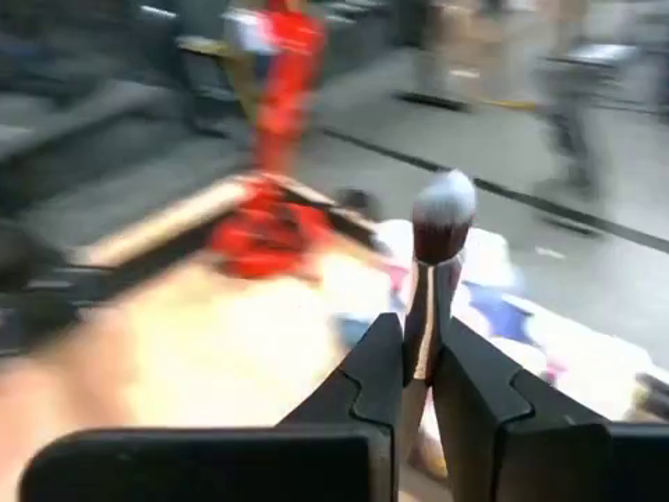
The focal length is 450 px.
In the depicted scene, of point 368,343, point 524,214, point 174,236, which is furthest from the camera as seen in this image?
point 524,214

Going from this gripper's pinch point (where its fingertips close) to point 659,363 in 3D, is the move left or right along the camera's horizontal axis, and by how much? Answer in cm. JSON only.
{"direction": "right", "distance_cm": 94.0}

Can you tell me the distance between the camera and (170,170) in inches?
139.82

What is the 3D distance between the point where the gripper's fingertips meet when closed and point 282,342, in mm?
409

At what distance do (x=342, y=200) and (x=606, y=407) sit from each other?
0.464 metres

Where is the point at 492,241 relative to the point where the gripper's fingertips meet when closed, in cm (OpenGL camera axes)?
(8.0, 2.4, -17.2)

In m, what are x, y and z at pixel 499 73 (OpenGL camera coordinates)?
(1.327, 1.428, -3.492)

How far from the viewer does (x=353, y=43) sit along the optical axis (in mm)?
4020

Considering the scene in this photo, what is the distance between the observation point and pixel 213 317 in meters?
0.568

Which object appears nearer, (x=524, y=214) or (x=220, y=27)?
(x=524, y=214)

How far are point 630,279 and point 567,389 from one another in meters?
1.553

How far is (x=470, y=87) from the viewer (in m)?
3.461

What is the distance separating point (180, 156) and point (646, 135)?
10.738 feet

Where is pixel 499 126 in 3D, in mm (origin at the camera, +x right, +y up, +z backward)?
(1051, 794, -2771)

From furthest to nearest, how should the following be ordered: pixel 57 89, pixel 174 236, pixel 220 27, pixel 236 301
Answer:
1. pixel 220 27
2. pixel 57 89
3. pixel 174 236
4. pixel 236 301

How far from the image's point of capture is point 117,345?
571mm

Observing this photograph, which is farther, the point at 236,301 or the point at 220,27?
the point at 220,27

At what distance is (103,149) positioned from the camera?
3.806 meters

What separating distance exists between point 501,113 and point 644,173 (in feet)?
3.708

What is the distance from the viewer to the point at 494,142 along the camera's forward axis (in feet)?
8.592

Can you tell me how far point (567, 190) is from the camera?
79.81 inches

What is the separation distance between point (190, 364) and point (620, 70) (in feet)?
11.059

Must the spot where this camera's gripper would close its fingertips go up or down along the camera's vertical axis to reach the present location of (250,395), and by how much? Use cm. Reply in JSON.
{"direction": "down", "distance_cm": 12.4}

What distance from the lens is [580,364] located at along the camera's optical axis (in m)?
0.279

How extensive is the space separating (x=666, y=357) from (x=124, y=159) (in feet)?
12.844

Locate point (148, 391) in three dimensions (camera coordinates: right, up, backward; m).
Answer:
(-0.195, -0.148, -0.494)

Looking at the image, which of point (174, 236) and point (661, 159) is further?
point (661, 159)
